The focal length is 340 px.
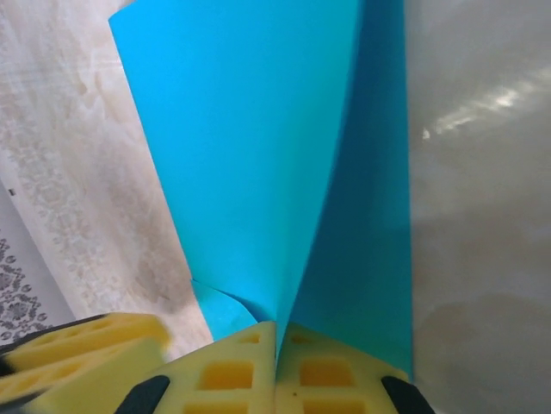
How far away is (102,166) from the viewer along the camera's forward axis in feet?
0.571

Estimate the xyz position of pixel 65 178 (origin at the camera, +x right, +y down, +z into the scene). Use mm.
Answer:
(-150, -23, 239)

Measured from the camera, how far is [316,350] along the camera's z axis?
0.241 feet

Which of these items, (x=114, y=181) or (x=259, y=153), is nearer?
(x=259, y=153)

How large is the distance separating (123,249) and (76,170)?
0.197 ft

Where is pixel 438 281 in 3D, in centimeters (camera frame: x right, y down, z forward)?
(3.1, 1.3, 6.4)

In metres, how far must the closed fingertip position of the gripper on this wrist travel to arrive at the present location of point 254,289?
0.023

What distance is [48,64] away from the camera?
173 millimetres

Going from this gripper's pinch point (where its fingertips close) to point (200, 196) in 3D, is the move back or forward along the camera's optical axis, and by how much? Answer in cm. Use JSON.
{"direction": "forward", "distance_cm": 2.1}

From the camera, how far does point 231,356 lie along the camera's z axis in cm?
7.1

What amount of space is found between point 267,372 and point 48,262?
1.881 feet

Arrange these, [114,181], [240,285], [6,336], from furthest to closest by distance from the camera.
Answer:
[6,336]
[114,181]
[240,285]

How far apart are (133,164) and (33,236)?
0.510 meters

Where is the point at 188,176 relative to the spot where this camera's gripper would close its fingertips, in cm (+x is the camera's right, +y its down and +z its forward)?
(-3.0, -4.7, 2.2)

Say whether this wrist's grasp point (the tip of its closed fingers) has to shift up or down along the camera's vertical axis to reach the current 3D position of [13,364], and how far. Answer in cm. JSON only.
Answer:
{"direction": "down", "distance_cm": 2.4}

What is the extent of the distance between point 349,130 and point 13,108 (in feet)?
1.030

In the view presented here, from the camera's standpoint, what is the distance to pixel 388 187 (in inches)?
2.53

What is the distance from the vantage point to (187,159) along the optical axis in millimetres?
112

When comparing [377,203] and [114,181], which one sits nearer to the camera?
[377,203]

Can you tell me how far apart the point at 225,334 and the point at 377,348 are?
0.079 m

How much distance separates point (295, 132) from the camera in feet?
0.247

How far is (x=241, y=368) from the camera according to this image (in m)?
0.071

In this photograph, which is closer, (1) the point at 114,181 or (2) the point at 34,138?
(1) the point at 114,181

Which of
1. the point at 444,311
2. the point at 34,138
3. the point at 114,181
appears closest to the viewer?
the point at 444,311

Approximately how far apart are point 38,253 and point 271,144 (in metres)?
0.651

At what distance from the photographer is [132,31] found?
105 mm

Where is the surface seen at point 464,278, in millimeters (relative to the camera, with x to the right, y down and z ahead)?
(34, 12, 60)
